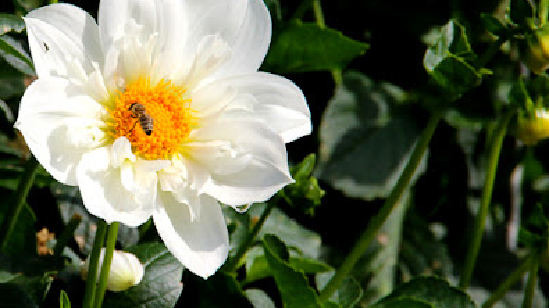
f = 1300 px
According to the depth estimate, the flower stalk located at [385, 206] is 46 cm from the camera.
